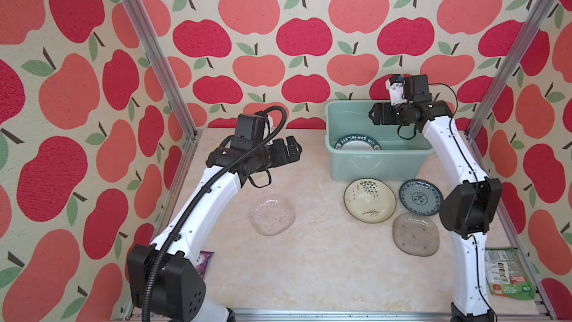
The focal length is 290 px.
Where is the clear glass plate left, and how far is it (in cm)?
(272, 213), 99.4 cm
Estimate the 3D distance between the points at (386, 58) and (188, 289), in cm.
92.4
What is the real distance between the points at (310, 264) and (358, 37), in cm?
74.3
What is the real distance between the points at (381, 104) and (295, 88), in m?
0.382
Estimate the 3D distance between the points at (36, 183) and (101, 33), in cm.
40.6
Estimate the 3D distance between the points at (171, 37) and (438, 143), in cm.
88.3
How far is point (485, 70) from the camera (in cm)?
104.8
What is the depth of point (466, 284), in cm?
64.5
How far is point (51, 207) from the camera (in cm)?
61.1
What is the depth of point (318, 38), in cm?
98.1
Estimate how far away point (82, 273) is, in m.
0.689
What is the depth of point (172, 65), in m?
1.040
